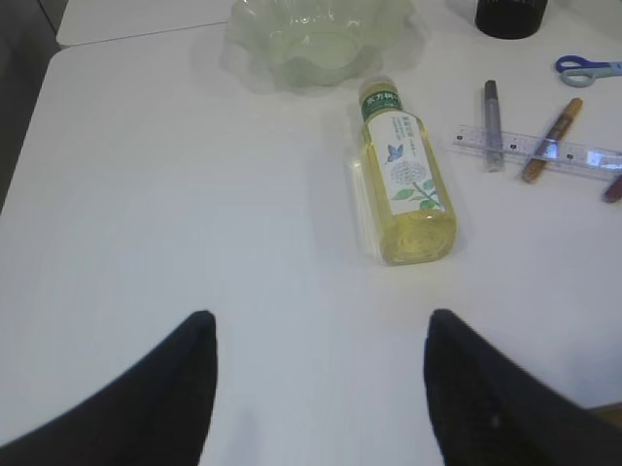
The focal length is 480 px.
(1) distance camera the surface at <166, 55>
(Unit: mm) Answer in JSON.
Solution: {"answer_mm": 640}
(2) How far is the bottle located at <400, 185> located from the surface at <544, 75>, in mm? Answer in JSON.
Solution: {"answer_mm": 290}
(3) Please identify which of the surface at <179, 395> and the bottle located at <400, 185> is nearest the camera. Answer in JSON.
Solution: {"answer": "surface at <179, 395>"}
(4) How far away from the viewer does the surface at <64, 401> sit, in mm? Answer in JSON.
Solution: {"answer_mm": 362}
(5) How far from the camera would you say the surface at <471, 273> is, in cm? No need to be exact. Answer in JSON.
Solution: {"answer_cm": 40}
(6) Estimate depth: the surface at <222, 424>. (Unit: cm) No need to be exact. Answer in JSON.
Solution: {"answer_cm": 34}
